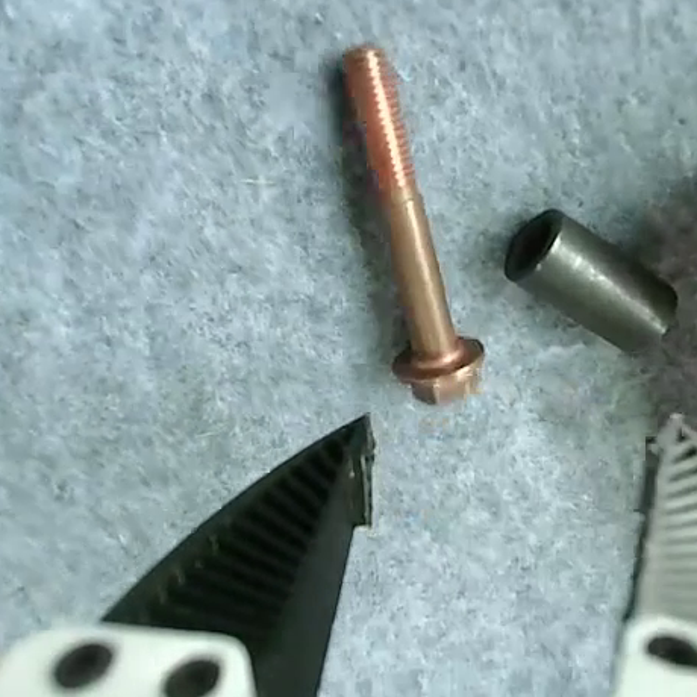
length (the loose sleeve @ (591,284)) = 0.04m.
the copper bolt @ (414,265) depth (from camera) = 0.14m.
